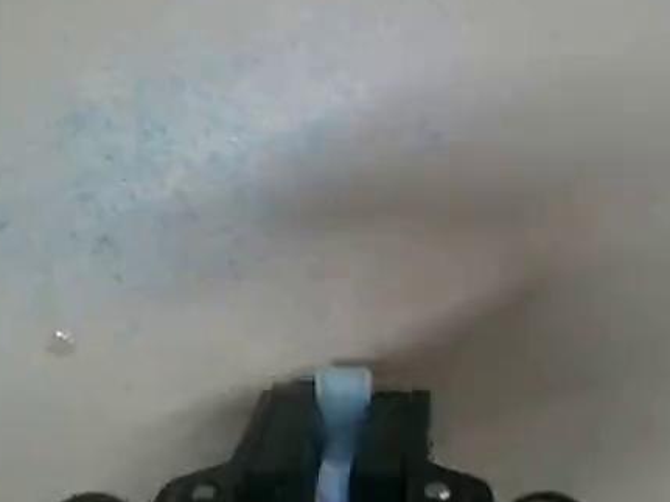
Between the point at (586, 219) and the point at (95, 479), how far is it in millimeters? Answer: Around 166 mm, point to point.
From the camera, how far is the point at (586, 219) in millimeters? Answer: 168 mm.
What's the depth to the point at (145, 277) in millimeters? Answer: Maybe 179 mm.
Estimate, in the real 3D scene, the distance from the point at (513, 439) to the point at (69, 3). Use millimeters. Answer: Roughly 179 mm in a straight line.
